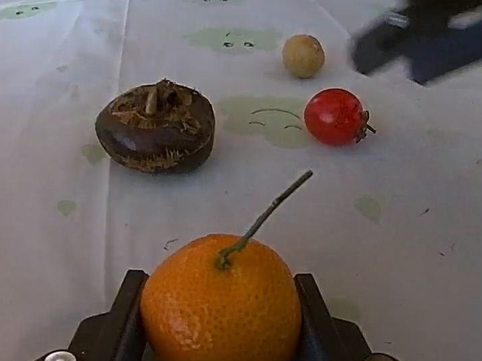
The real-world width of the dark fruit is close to 49 mm.
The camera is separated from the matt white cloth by 145 mm.
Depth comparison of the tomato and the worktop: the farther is the tomato.
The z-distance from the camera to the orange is 86 mm.
